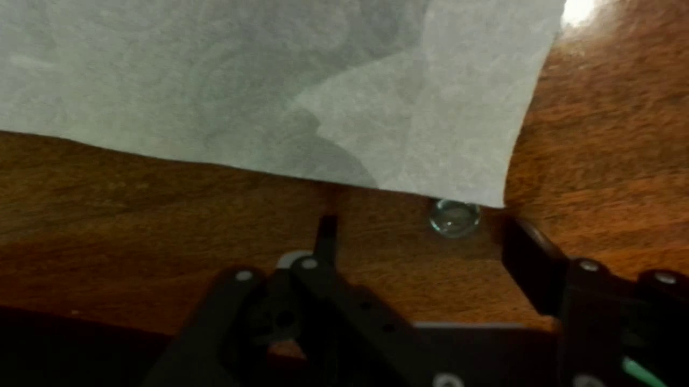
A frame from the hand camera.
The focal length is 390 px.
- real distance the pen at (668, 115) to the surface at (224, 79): not in view
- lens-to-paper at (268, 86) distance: 14.3 centimeters
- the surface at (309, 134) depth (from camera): 15.0 centimeters
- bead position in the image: (454, 219)
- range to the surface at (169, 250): 18.1 centimeters
